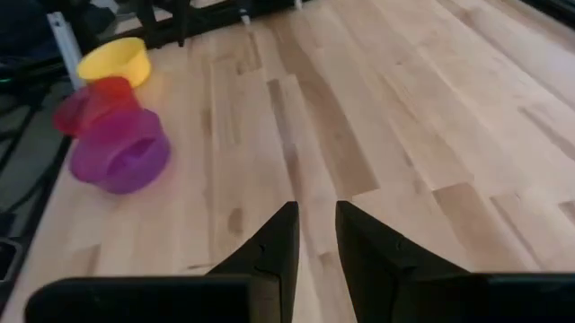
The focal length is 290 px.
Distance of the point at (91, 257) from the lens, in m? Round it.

About 0.32m

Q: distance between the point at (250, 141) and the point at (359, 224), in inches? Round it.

About 12in

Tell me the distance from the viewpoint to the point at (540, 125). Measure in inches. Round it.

About 12in

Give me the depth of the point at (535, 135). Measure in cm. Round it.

About 30cm

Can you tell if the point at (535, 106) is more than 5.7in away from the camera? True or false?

True

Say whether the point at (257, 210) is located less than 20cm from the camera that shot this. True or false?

False

